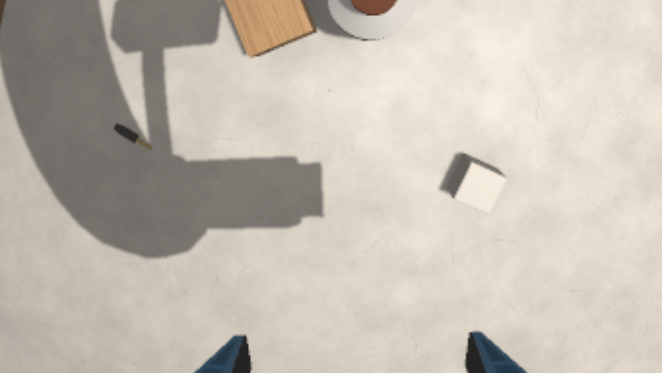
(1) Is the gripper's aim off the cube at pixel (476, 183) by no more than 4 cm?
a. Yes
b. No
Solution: b
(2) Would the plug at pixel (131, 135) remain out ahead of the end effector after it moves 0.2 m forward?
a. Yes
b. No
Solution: a
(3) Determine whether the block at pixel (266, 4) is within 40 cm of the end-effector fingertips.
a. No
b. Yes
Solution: b
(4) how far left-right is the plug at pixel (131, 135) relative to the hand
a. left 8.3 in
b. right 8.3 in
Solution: a
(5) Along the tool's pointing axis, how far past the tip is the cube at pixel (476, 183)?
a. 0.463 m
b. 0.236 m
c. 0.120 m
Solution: b
